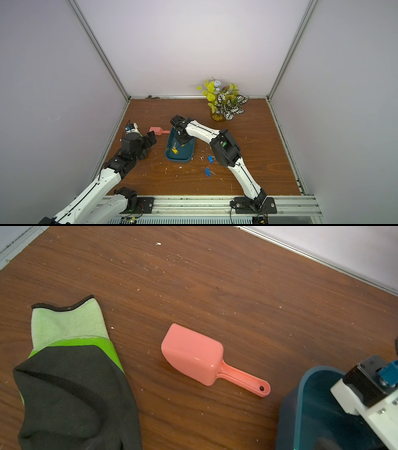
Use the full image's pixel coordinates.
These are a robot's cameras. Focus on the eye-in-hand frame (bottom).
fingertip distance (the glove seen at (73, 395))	7 inches
